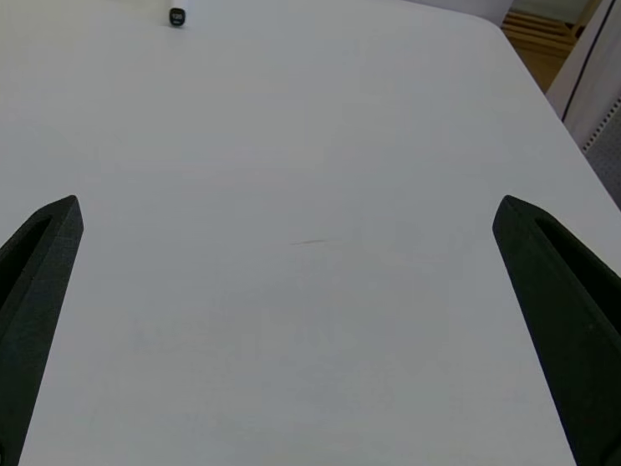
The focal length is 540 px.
Straight-line distance, the spot at pixel (241, 158) to the spot at pixel (38, 284) (inches)? Answer in a sentence.
The estimated distance from the spot at pixel (38, 284) to the spot at pixel (241, 158) is 8.7 inches.
Straight-line distance, the spot at pixel (25, 156) to the spot at pixel (78, 303) (inches)? Answer in a sentence.
The estimated distance from the spot at pixel (78, 303) to the spot at pixel (25, 156) is 4.1 inches.
Straight-line distance, the spot at pixel (170, 40) to the spot at pixel (356, 369) (inches)? Answer in a sentence.
The estimated distance from the spot at pixel (356, 369) to the spot at pixel (170, 40) is 12.1 inches.
Distance to the spot at pixel (170, 40) exceeds distance to the spot at pixel (241, 158) by how much (inches)? Answer in a sentence.
Subtracting the depth of the spot at pixel (241, 158) from that of the spot at pixel (170, 40) gives 4.0 inches.
Is the distance from the camera to the spot at pixel (78, 303) smaller than the distance from the camera to the spot at pixel (389, 341)?
Yes.
Is the spot at pixel (38, 284) or the spot at pixel (356, 369) the nearer one? Answer in a sentence.
Of the spot at pixel (356, 369) and the spot at pixel (38, 284), the one nearer the lens is the spot at pixel (38, 284).
Depth estimate for the spot at pixel (25, 156), please. Report lengths in inches. Answer in a sentence.
The camera's distance to the spot at pixel (25, 156) comes out to 10.2 inches.
